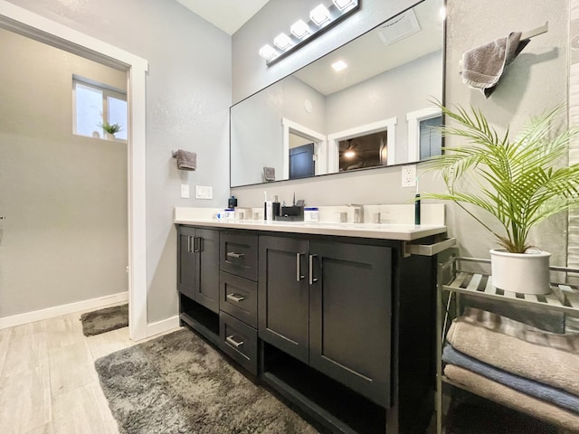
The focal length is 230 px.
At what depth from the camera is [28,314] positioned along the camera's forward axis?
197cm

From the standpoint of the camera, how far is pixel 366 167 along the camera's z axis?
1.40 m

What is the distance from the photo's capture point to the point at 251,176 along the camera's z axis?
211cm

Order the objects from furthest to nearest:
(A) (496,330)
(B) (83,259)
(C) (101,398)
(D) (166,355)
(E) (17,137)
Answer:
(B) (83,259), (E) (17,137), (D) (166,355), (C) (101,398), (A) (496,330)

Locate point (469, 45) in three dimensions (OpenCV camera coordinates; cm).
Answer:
(85, -81, 109)

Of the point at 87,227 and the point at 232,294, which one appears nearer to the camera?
the point at 232,294

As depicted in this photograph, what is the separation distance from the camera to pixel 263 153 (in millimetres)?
2016

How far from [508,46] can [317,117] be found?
99 cm

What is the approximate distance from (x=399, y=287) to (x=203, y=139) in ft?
6.58

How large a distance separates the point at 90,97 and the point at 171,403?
298 cm

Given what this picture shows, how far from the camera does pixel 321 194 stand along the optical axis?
1629 mm

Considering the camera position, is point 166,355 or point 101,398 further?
point 166,355

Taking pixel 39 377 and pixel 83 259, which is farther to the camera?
pixel 83 259

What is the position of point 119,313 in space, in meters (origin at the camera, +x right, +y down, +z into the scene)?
(-1.60, 0.91, 2.18)

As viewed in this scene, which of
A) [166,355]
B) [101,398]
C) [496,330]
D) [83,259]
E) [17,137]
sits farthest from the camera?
[83,259]

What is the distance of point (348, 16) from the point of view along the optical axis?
4.82 ft

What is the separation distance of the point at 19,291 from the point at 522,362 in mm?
3242

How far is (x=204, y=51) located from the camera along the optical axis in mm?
2125

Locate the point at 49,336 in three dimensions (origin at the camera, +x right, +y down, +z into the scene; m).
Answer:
(-1.81, 0.90, 1.74)

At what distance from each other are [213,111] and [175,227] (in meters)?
1.14

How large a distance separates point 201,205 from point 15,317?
1746 millimetres

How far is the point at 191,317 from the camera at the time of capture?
184 cm

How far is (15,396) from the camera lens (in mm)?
1140
